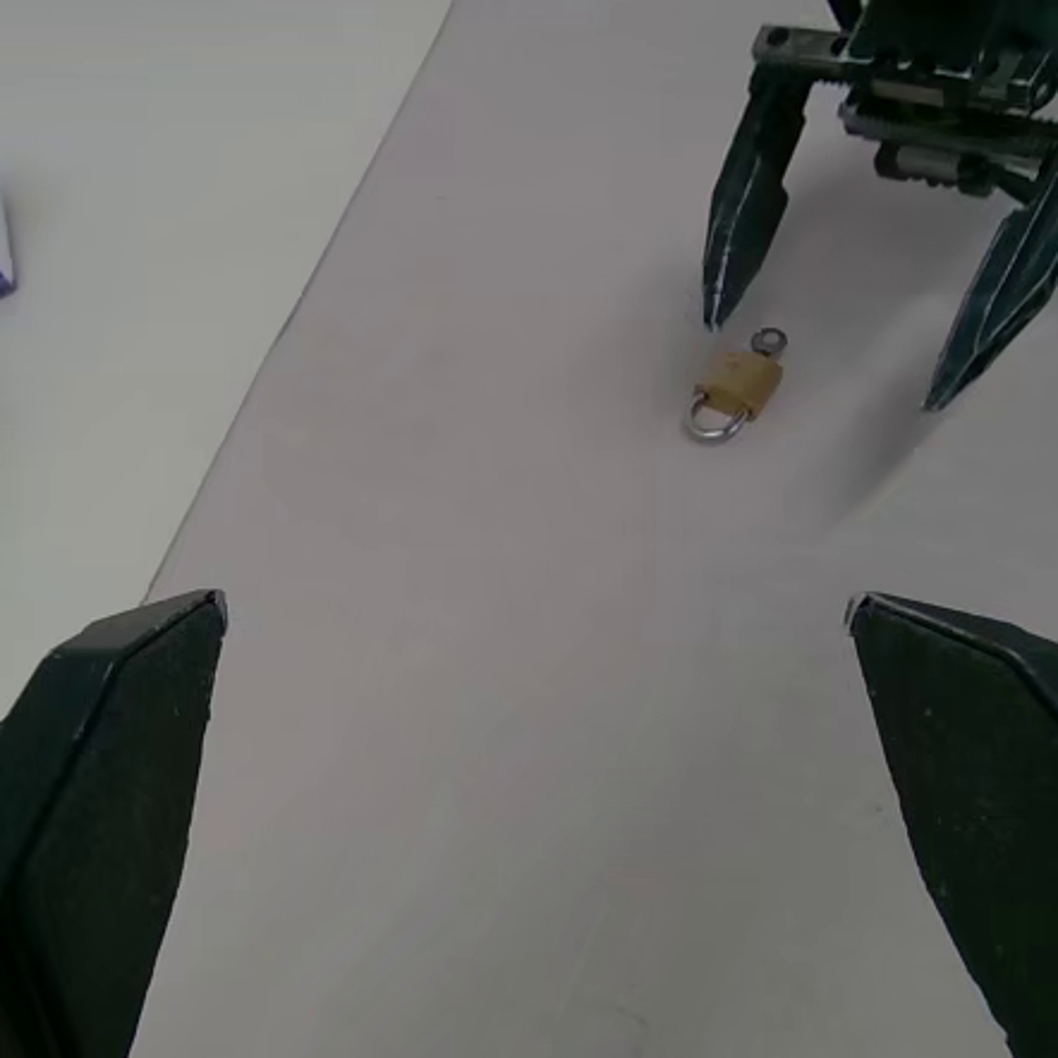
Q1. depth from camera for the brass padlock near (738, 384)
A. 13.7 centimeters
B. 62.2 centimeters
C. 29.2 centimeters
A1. C. 29.2 centimeters

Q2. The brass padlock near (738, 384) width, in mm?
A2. 20 millimeters.

